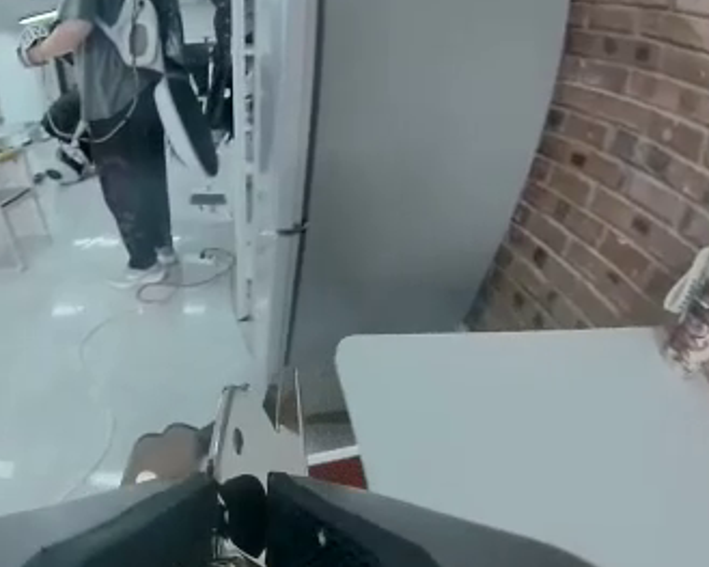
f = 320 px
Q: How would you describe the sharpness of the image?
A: The image is somewhat soft and slightly blurry.
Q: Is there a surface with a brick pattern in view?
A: Yes, on the right side.
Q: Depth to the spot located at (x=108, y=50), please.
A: Close to 0.79 metres.
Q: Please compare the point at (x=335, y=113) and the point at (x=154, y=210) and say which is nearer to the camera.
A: Looks like the point at (x=335, y=113).
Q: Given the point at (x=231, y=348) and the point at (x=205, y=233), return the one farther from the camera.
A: Probably the point at (x=205, y=233).
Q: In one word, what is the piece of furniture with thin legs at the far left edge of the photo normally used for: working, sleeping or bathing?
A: Working
